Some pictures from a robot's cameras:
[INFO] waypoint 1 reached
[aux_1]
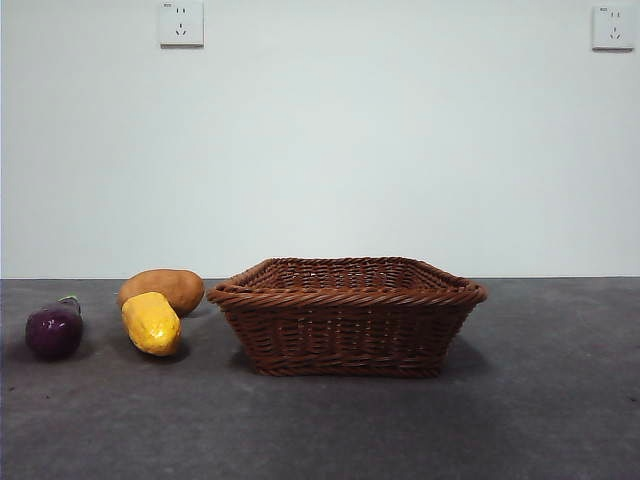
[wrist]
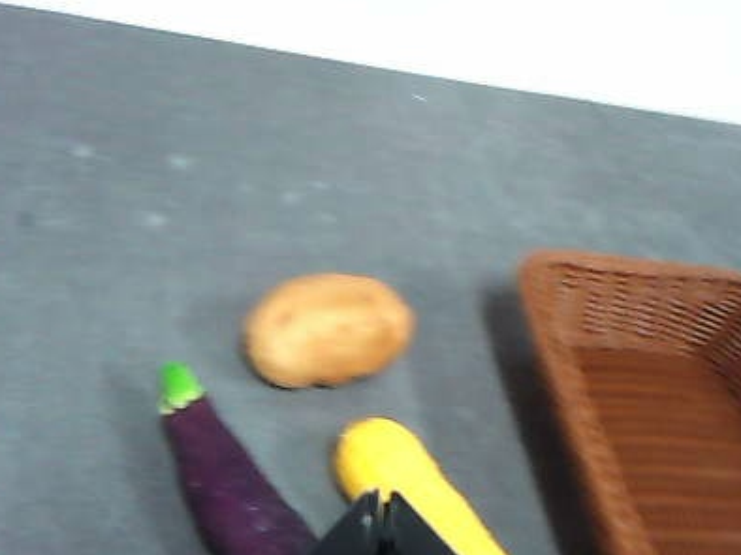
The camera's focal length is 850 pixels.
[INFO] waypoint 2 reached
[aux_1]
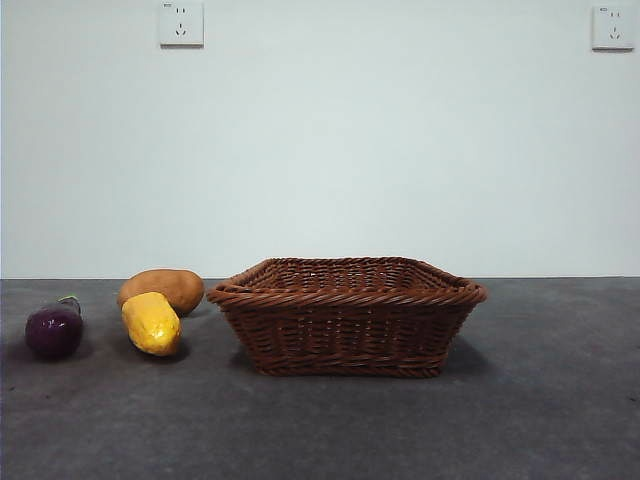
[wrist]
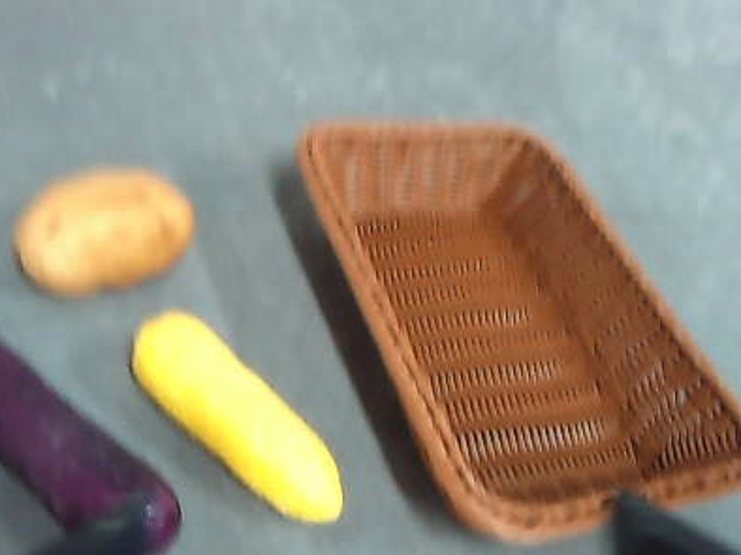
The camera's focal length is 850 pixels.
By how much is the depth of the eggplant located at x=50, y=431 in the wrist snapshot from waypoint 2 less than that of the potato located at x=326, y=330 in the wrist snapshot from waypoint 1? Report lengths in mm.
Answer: 80 mm
